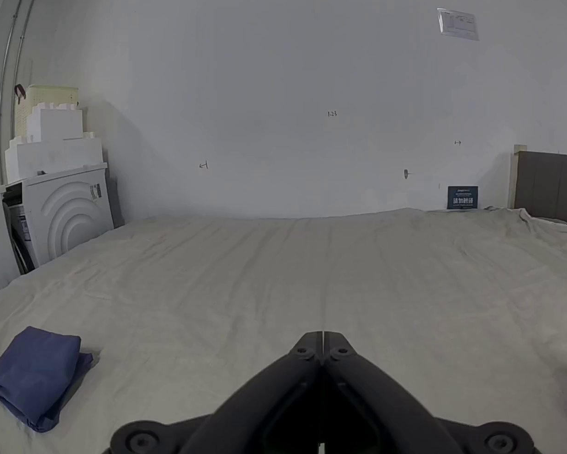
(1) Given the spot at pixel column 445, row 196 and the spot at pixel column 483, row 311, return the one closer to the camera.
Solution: the spot at pixel column 483, row 311
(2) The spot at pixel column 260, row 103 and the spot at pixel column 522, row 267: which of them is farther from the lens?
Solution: the spot at pixel column 260, row 103
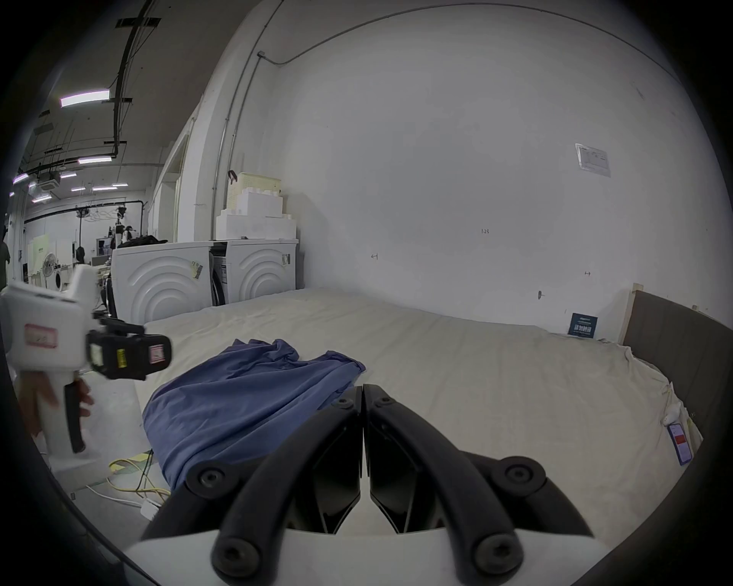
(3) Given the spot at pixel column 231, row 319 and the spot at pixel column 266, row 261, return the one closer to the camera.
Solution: the spot at pixel column 231, row 319
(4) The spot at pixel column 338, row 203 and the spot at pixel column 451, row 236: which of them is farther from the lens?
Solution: the spot at pixel column 338, row 203
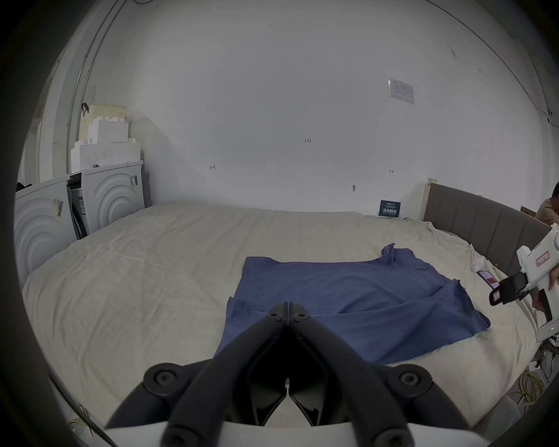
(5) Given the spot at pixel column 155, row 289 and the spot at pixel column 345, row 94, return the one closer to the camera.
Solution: the spot at pixel column 155, row 289
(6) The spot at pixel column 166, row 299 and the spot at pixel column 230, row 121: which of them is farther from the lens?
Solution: the spot at pixel column 230, row 121
